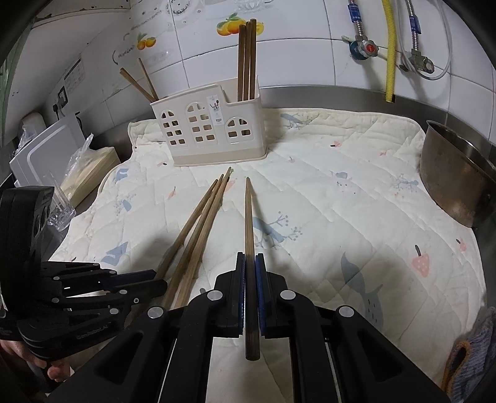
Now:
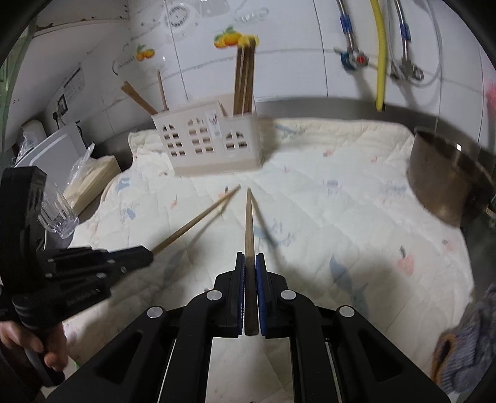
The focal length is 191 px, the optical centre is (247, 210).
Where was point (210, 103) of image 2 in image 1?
[212, 87]
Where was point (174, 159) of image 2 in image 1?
[173, 148]
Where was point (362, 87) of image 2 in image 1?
[371, 78]
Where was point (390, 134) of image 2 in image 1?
[400, 127]
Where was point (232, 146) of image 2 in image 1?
[235, 134]
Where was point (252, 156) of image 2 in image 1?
[256, 144]
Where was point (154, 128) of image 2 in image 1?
[154, 117]
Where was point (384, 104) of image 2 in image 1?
[394, 95]
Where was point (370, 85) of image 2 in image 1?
[379, 75]
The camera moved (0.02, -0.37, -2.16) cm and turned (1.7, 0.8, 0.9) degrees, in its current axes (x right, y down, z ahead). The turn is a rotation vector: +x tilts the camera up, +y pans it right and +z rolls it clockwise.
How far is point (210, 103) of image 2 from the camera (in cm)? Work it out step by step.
Match in image 1: (212, 87)
Lens distortion: too large to triangulate
Depth ≈ 26.7 cm
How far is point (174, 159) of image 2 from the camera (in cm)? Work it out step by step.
Match in image 1: (173, 148)
Lens distortion: too large to triangulate
Depth ≈ 36.5 cm
